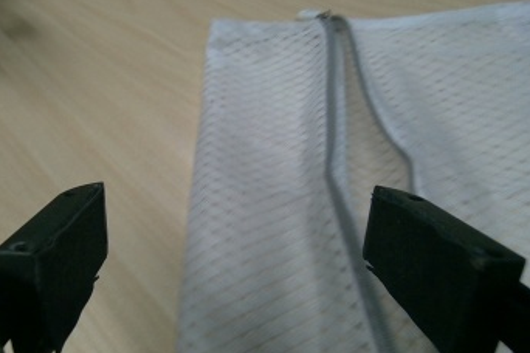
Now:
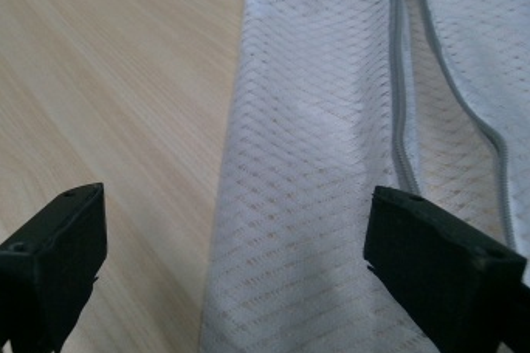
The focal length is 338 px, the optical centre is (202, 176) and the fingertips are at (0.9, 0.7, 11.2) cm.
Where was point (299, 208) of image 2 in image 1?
[254, 229]
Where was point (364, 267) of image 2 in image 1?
[312, 274]
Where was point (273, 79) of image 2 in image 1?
[230, 121]
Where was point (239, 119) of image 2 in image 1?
[202, 158]
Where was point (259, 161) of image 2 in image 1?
[219, 193]
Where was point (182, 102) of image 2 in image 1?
[155, 148]
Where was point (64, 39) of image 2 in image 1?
[55, 103]
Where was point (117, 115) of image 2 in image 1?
[100, 164]
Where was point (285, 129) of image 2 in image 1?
[242, 162]
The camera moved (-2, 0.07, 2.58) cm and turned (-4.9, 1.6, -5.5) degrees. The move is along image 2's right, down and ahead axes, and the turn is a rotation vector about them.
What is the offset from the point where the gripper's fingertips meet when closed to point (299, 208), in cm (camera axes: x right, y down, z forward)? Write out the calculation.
In image 1: (254, 229)
Lens distortion: small
Corrected for the turn = (254, 229) rotated by (4.9, -1.6, 5.5) degrees = (240, 204)
Parallax in x = 240 - 299 = -59 px
Pixels from centre = 240 - 202 = 38 px
Depth = (focal length × move right - pixels from centre × move ahead) / parallax = (338 × (-2) - 38 × 2.58) / (-59) = (-676 - 98.04) / (-59) = -774.04 / (-59) = 13.1 cm
Right of the camera = (x - centre x) × depth / focal length = (299 - 202) × 13.1 / 338 = 3.8 cm
Down from the camera = (y - centre y) × depth / focal length = (208 - 176) × 13.1 / 338 = 1.2 cm
Offset = (right, down, depth) - fingertips = (3.8, 1.2, 13.1) - (0.9, 0.7, 11.2) = (2.9, 0.5, 1.9) cm
Between the fingers? no
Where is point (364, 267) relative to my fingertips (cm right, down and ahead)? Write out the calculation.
In image 1: (312, 274)
Lens distortion: small
Corrected for the turn = (312, 274) rotated by (4.9, -1.6, 5.5) degrees = (291, 252)
Parallax in x = 291 - 364 = -73 px
Pixels from centre = 291 - 202 = 89 px
Depth = (focal length × move right - pixels from centre × move ahead) / parallax = (338 × (-2) - 89 × 2.58) / (-73) = (-676 - 229.62) / (-73) = -905.62 / (-73) = 12.4 cm
Right of the camera = (x - centre x) × depth / focal length = (364 - 202) × 12.4 / 338 = 5.9 cm
Down from the camera = (y - centre y) × depth / focal length = (267 - 176) × 12.4 / 338 = 3.3 cm
Offset = (right, down, depth) - fingertips = (5.9, 3.3, 12.4) - (0.9, 0.7, 11.2) = (5.0, 2.6, 1.2) cm
Between the fingers? no
